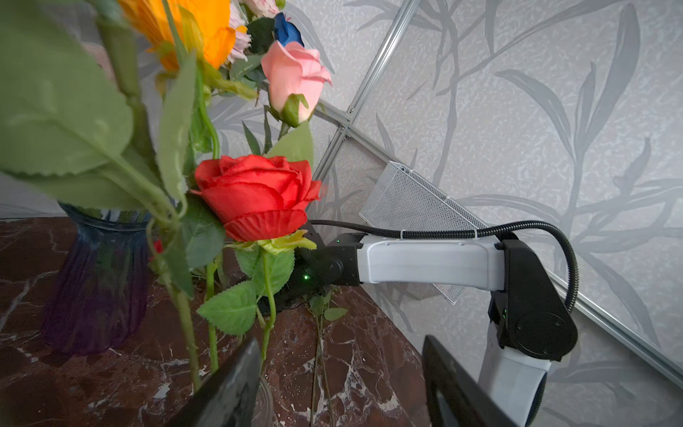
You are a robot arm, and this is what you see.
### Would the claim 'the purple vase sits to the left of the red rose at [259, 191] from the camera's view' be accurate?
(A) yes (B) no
(A) yes

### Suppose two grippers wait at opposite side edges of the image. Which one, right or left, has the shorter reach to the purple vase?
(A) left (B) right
(A) left

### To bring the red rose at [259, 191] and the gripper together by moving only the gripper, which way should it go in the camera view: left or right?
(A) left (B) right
(A) left

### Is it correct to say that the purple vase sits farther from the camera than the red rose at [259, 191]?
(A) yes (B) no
(A) yes

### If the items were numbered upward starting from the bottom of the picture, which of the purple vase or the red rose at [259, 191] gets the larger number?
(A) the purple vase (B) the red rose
(B) the red rose

